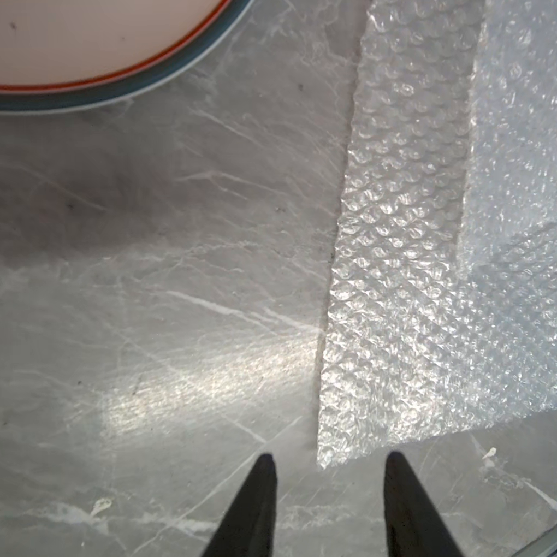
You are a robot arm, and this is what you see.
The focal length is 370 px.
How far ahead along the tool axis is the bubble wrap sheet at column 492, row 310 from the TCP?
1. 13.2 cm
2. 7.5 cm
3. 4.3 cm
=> 1.
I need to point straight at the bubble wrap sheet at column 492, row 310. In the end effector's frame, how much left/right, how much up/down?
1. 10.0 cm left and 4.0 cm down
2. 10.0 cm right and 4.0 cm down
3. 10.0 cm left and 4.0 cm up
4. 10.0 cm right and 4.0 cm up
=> 2.
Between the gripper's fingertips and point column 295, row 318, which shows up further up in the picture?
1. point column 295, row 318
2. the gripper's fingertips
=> 1.
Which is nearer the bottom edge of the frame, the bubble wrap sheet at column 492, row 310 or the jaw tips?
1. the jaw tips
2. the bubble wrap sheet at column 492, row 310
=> 1.
